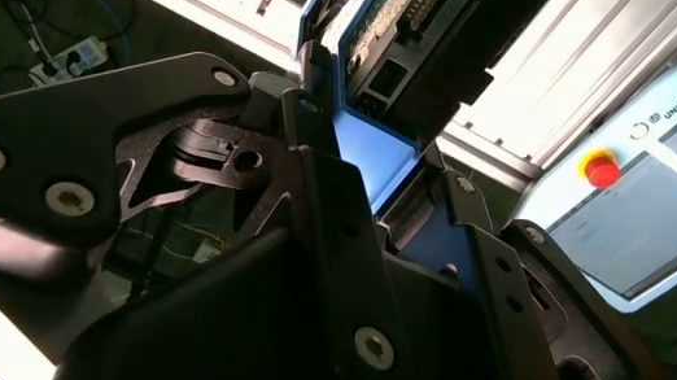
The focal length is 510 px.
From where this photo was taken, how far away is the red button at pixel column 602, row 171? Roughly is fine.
49cm

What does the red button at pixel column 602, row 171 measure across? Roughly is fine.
3cm

